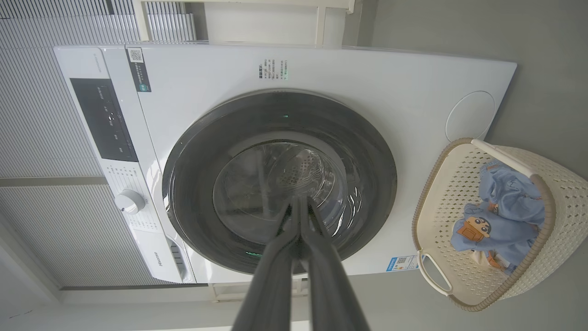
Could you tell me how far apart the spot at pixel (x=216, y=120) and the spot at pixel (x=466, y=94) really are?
18.5 inches
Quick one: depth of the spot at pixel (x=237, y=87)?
15.3 inches
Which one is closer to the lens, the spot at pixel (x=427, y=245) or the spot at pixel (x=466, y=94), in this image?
The spot at pixel (x=466, y=94)
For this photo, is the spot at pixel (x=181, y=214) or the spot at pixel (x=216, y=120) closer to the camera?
The spot at pixel (x=216, y=120)
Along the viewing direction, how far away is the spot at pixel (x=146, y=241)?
22.0 inches
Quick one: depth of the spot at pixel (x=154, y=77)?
14.4 inches
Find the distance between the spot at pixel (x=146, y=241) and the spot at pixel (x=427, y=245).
27.3 inches
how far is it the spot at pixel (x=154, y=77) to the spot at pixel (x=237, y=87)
5.2 inches
